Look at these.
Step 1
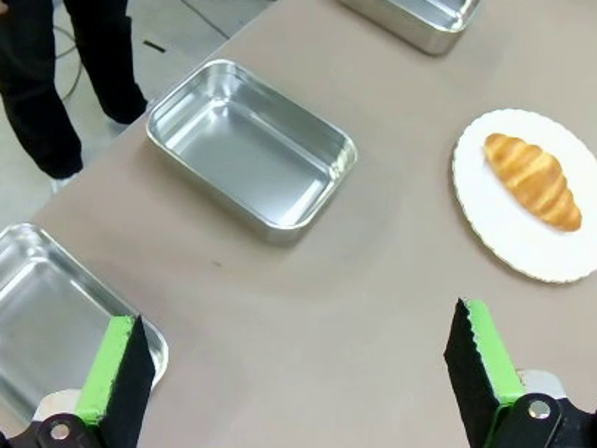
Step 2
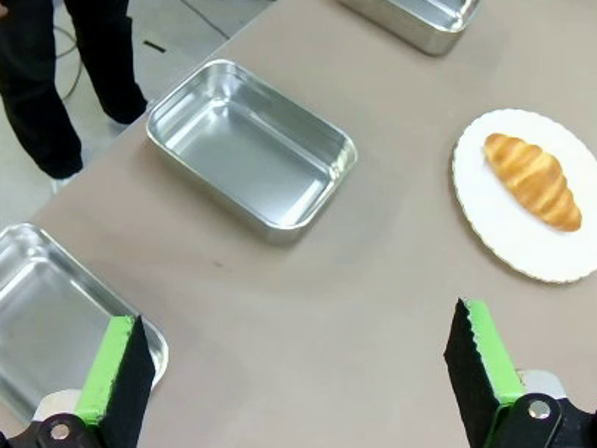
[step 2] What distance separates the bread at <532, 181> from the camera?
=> 55.7 cm
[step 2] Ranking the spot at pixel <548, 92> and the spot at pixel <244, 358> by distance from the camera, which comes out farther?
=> The spot at pixel <548, 92>
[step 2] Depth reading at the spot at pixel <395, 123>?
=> 60.1 cm
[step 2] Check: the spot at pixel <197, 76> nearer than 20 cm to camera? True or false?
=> False
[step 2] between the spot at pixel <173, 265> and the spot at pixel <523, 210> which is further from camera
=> The spot at pixel <523, 210>
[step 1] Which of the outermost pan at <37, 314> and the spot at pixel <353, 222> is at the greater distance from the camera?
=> The spot at pixel <353, 222>
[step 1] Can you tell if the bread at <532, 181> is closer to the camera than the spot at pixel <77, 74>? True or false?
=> True
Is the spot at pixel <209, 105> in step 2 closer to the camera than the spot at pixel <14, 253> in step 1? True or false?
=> False
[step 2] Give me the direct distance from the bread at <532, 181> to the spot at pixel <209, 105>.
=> 36.4 cm
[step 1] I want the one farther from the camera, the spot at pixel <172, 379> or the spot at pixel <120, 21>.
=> The spot at pixel <120, 21>
